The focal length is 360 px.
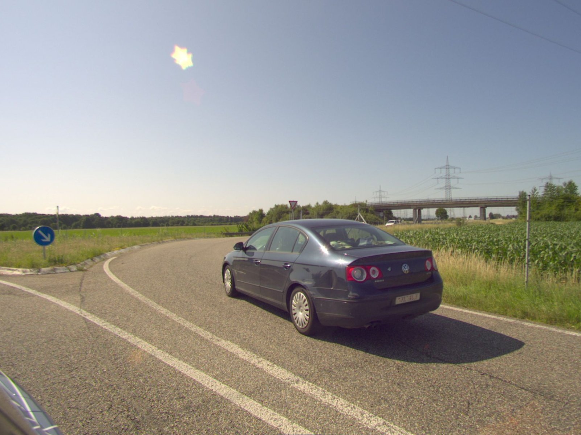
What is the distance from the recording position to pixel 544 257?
10770 millimetres

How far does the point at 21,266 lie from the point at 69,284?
3.21 meters

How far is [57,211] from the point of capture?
2512 cm

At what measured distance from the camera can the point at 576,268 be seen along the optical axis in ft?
32.4

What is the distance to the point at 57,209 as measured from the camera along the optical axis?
82.5 ft

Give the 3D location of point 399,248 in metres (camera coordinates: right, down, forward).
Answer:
(1.19, 0.33, 3.90)

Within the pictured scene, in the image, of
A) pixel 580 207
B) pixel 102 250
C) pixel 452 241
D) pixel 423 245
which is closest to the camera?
pixel 423 245

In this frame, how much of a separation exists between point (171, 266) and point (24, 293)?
4454mm

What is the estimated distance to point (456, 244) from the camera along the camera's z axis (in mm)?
4312

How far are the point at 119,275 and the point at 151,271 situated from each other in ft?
2.97

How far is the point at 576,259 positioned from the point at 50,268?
14992 millimetres

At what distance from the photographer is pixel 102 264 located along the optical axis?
12.6 meters

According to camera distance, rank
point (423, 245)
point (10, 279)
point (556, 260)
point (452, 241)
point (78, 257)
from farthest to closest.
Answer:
point (78, 257) > point (556, 260) > point (10, 279) > point (452, 241) > point (423, 245)

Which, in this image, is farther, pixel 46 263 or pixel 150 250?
pixel 150 250

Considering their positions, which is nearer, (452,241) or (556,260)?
(452,241)

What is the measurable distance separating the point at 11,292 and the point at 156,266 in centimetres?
434

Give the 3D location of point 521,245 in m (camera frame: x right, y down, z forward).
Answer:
(8.29, 0.99, 12.58)

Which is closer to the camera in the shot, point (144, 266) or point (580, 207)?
point (144, 266)

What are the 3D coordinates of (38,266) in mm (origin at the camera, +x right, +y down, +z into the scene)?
(-7005, 1328, 10467)

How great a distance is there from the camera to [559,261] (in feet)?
33.7

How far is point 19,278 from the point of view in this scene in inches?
383

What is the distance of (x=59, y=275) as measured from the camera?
10.1 m

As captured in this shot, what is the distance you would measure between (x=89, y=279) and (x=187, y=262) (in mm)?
3820
